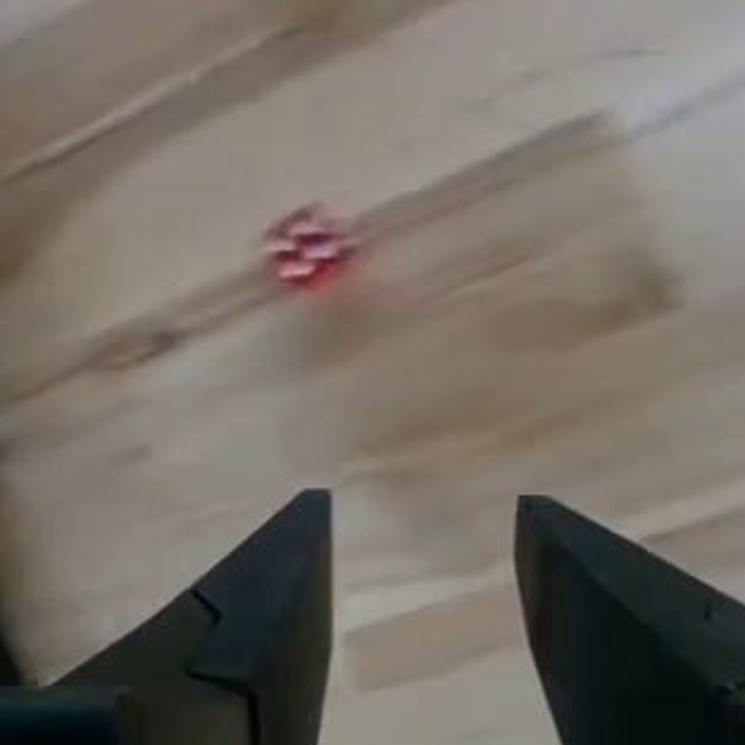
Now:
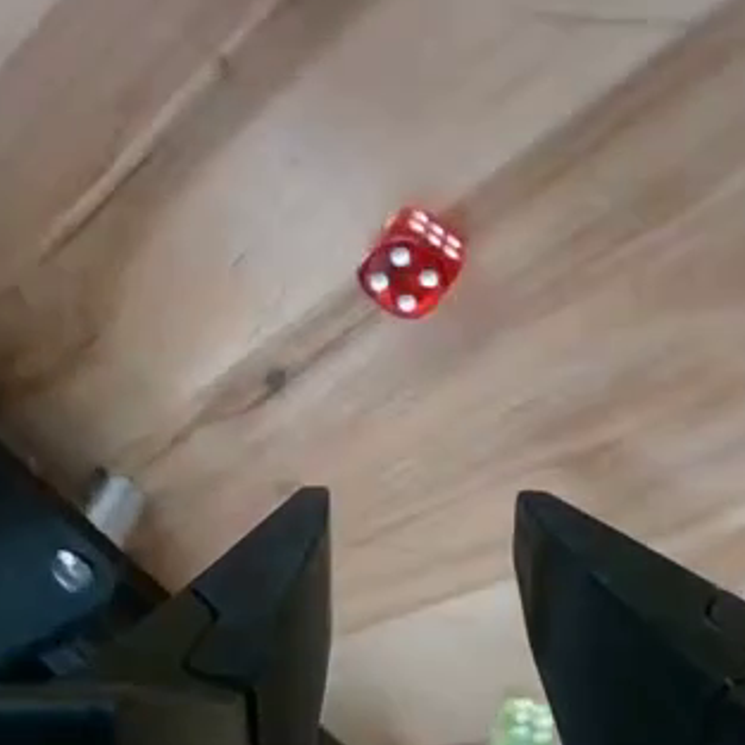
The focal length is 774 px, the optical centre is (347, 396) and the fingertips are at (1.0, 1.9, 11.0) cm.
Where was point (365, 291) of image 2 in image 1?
[266, 271]
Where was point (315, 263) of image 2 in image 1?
[230, 242]
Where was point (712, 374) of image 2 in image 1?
[523, 414]
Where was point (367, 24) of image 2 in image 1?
[327, 71]
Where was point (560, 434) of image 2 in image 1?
[392, 444]
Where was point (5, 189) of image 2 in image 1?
out of view
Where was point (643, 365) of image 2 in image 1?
[470, 394]
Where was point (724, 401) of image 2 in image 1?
[530, 440]
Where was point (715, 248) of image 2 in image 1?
[538, 303]
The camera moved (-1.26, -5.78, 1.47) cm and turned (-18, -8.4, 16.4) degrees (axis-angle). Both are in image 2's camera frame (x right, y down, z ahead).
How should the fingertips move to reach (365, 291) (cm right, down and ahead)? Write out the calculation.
In image 1: (266, 271)
Lens distortion: small
Without the rotation = (266, 271) rotated by (18, 8.4, -16.4) degrees = (305, 20)
Parallax in y = 20 - 291 = -271 px
Pixels from centre = 20 - 396 = -376 px
Depth = (focal length × move down - pixels from centre × move ahead) / parallax = (774 × (-5.78) - (-376) × 1.47) / (-271) = (-4473.72 - (-552.72)) / (-271) = -3921 / (-271) = 14.5 cm
Right of the camera = (x - centre x) × depth / focal length = (365 - 347) × 14.5 / 774 = 0.3 cm
Down from the camera = (y - centre y) × depth / focal length = (291 - 396) × 14.5 / 774 = -2.0 cm
From the fingertips = (right, down, depth) - fingertips = (0.3, -2.0, 14.5) - (1.0, 1.9, 11.0) = (-0.7, -3.9, 3.5) cm
If I closed now, would that point be between the fingertips? no
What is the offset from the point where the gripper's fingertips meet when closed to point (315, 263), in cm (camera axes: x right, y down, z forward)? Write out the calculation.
In image 1: (230, 242)
Lens distortion: small
Without the rotation = (230, 242) rotated by (18, 8.4, -16.4) degrees = (258, 0)
Parallax in y = 0 - 263 = -263 px
Pixels from centre = 0 - 396 = -396 px
Depth = (focal length × move down - pixels from centre × move ahead) / parallax = (774 × (-5.78) - (-396) × 1.47) / (-263) = (-4473.72 - (-582.12)) / (-263) = -3891.6 / (-263) = 14.8 cm
Right of the camera = (x - centre x) × depth / focal length = (315 - 347) × 14.8 / 774 = -0.6 cm
Down from the camera = (y - centre y) × depth / focal length = (263 - 396) × 14.8 / 774 = -2.5 cm
From the fingertips = (right, down, depth) - fingertips = (-0.6, -2.5, 14.8) - (1.0, 1.9, 11.0) = (-1.6, -4.4, 3.8) cm
If I closed now, would that point be between the fingertips? no
